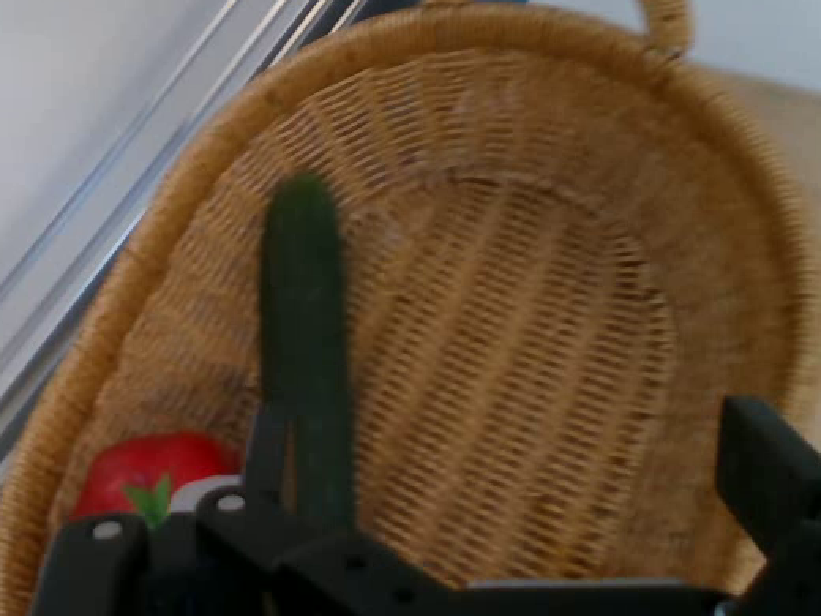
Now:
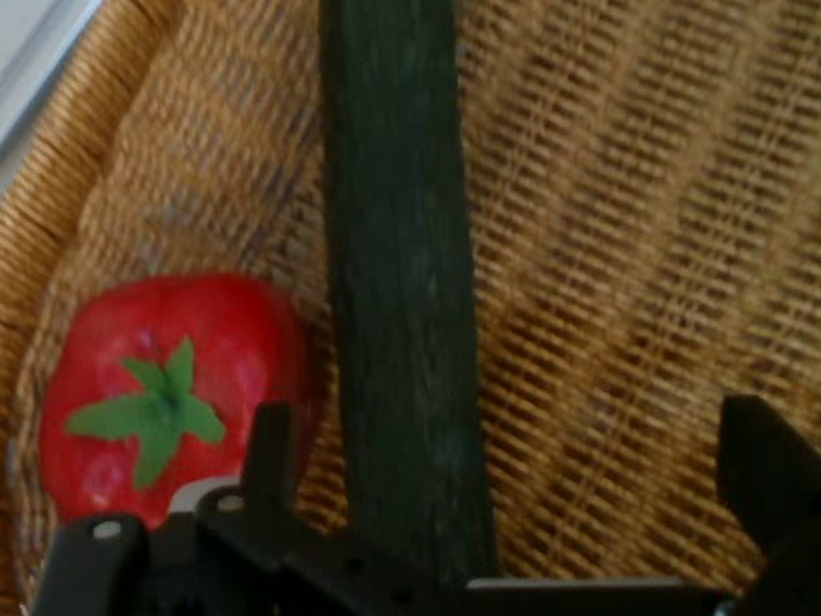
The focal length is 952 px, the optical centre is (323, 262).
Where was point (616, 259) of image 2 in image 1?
[451, 428]
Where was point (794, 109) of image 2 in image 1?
[559, 331]
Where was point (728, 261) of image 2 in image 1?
[522, 430]
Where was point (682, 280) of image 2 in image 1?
[493, 443]
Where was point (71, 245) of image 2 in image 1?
[90, 418]
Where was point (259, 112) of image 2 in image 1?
[219, 331]
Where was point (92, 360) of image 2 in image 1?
[103, 491]
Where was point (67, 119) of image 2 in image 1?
[92, 332]
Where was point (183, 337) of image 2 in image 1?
[164, 474]
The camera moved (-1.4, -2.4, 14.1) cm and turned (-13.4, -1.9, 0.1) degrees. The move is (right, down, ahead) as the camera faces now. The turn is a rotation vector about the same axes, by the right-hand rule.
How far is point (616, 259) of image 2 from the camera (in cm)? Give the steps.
Same point in image 1: (451, 428)
Lens distortion: small
With the camera's turn undone = (451, 428) rotated by (13.4, 1.9, -0.1) degrees = (482, 204)
Disparity in x = 482 - 616 = -134 px
Pixels from centre = 482 - 323 = 159 px
Depth = (focal length * move right - pixels from centre * move ahead) / disparity = (952 * (-1.4) - 159 * 14.1) / (-134) = (-1332.8 - 2241.9) / (-134) = -3574.7 / (-134) = 26.7 cm
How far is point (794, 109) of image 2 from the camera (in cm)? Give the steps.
Same point in image 1: (559, 331)
Lens distortion: small
With the camera's turn undone = (559, 331) rotated by (13.4, 1.9, -0.1) degrees = (596, 106)
Disparity in x = 596 - 794 = -198 px
Pixels from centre = 596 - 323 = 273 px
Depth = (focal length * move right - pixels from centre * move ahead) / disparity = (952 * (-1.4) - 273 * 14.1) / (-198) = (-1332.8 - 3849.3) / (-198) = -5182.1 / (-198) = 26.2 cm
